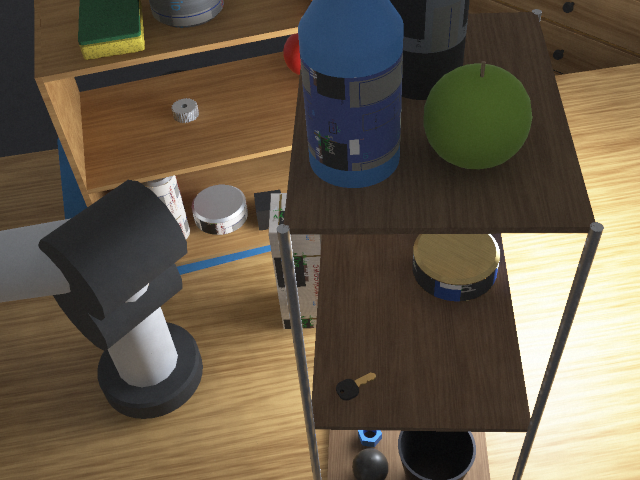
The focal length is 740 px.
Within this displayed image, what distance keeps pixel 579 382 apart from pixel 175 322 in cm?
55.5

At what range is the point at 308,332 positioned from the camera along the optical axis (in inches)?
40.84

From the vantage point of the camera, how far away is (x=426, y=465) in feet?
2.907

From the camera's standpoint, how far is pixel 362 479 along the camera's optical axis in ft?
2.801

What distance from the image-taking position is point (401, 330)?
2.350 feet

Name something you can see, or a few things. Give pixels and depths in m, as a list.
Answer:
- nut (370, 441): 0.901 m
- key (352, 386): 0.674 m
- can (220, 209): 1.147 m
- cup (436, 454): 0.891 m

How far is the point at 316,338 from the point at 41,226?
321 millimetres

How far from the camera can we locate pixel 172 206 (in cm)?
109.0

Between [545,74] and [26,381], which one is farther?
[26,381]

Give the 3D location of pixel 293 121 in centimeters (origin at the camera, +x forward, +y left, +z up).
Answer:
(105.4, 3.8, 16.8)

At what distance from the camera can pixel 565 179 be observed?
48.1cm

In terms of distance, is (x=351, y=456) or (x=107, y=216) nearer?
(x=107, y=216)

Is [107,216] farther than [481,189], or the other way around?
[107,216]

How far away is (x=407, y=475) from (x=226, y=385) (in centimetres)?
28.1

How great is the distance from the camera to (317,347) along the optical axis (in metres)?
0.709

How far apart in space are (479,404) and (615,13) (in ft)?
4.828

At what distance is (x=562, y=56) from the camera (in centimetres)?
197.0

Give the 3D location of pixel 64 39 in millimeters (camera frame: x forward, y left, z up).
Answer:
(901, 309, 243)
